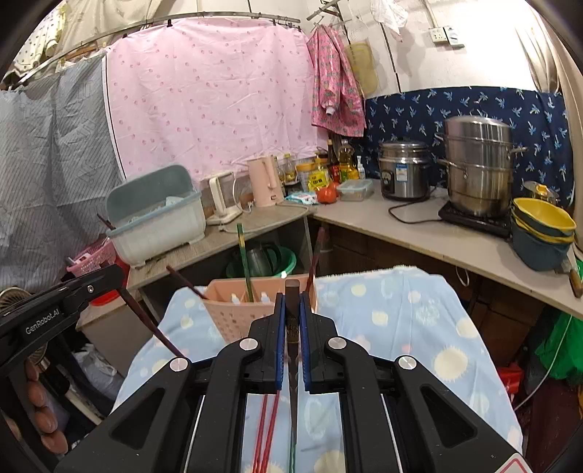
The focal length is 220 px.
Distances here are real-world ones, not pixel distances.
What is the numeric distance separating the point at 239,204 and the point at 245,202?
139 millimetres

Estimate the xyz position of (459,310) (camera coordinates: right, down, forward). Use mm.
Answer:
(330, 130, 347)

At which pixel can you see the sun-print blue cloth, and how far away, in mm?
(400, 327), 380 mm

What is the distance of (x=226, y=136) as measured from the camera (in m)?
1.01

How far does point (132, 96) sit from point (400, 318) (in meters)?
1.28

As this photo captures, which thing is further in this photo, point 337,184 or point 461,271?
point 337,184

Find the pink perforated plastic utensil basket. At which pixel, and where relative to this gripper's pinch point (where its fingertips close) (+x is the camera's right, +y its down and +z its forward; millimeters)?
(234, 313), offset (-93, 71, 205)

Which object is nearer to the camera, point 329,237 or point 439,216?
point 439,216

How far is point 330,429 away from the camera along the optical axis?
24.1 cm

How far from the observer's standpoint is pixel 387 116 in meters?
1.03

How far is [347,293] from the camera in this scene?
49.2cm

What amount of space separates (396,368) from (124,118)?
3.889ft

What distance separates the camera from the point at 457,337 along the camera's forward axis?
303 mm

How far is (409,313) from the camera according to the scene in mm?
398

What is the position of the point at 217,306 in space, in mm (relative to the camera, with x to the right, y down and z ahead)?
(-120, 97, 335)

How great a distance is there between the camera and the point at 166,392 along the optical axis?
1.89 inches

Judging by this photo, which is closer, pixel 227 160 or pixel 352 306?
pixel 352 306

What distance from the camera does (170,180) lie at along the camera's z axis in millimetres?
850

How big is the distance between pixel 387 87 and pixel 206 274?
4.892 ft
